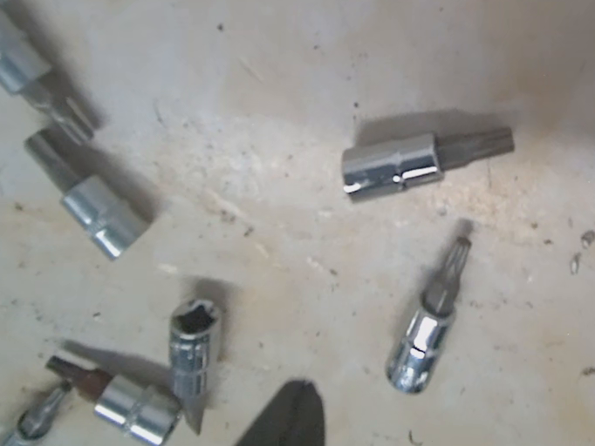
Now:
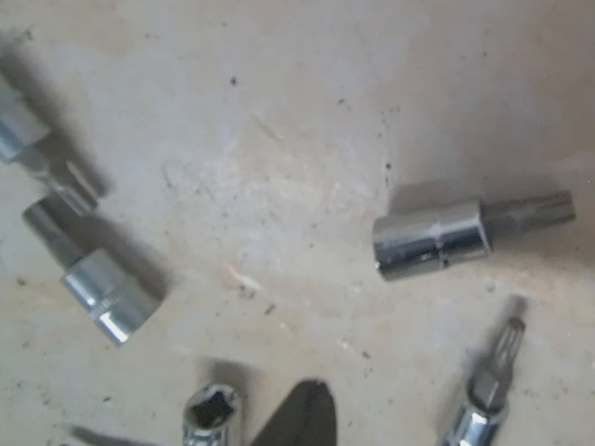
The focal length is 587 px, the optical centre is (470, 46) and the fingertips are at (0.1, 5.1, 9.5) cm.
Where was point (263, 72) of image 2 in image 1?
[246, 20]
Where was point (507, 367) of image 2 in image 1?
[455, 279]
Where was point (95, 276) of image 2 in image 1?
[91, 199]
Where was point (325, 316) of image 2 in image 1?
[298, 238]
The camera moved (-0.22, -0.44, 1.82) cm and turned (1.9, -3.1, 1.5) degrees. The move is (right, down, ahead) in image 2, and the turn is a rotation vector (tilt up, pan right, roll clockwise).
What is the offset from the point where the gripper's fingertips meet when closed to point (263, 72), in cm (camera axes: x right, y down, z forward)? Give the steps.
Same point in image 1: (246, 20)
Lens distortion: small, but non-square pixels can throw off triangulation
Depth by eye ~ 11.1 cm
Right of the camera = (x - centre x) * depth / focal length = (263 - 470) * 11.1 / 587 = -3.9 cm
Down from the camera = (y - centre y) * depth / focal length = (72 - 46) * 11.1 / 587 = 0.5 cm
Offset = (right, down, depth) - fingertips = (-3.9, 0.5, 11.1) - (0.1, 5.1, 9.5) = (-4.0, -4.6, 1.6) cm
Between the fingers? no
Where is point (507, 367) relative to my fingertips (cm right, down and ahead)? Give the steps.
Same point in image 1: (455, 279)
Lens distortion: small
Corrected for the turn = (455, 279) rotated by (-1.9, 3.1, -1.5) degrees = (493, 302)
Parallax in y = 302 - 367 = -65 px
Pixels from centre = 302 - 46 = 256 px
Depth = (focal length * move down - pixels from centre * move ahead) / parallax = (587 * (-0.44) - 256 * 1.82) / (-65) = (-258.28 - 465.92) / (-65) = -724.2 / (-65) = 11.1 cm
Right of the camera ~ 0.7 cm
Down from the camera ~ 5.7 cm
Offset = (right, down, depth) - fingertips = (0.7, 5.7, 11.1) - (0.1, 5.1, 9.5) = (0.6, 0.6, 1.6) cm
Between the fingers? maybe
